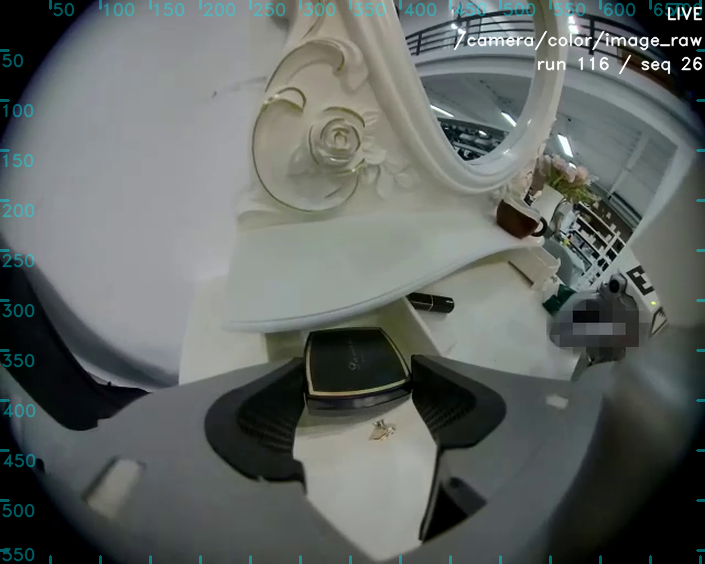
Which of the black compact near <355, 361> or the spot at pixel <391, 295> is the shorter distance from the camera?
The black compact near <355, 361> is closer.
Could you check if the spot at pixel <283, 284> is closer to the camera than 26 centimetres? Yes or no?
yes
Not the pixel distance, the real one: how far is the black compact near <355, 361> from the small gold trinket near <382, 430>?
Somewhere around 10.5 centimetres.
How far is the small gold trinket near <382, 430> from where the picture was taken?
The small gold trinket near <382, 430> sits about 13.4 centimetres away.
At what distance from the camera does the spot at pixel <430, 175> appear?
Estimated at 21.1 centimetres.
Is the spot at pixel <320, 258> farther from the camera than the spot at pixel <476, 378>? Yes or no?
yes
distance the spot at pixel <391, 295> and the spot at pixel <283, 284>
roughly 9.3 centimetres
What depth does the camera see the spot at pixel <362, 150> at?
I'd estimate 15.6 centimetres.
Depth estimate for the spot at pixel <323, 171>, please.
Depth: 15.5 centimetres.
